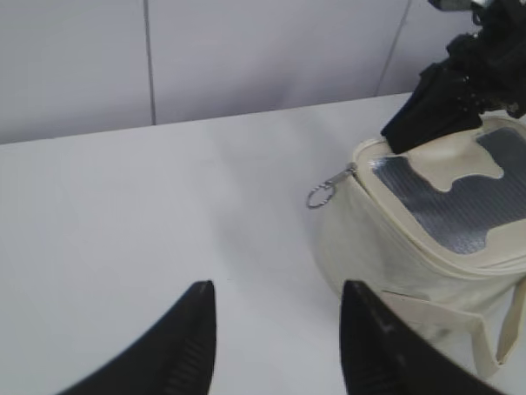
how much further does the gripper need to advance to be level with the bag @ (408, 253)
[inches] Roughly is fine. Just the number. 6
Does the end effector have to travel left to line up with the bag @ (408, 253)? No
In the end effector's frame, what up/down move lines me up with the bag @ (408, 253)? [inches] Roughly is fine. down by 3
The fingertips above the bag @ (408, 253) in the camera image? No
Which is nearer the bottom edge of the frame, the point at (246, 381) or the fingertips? The point at (246, 381)
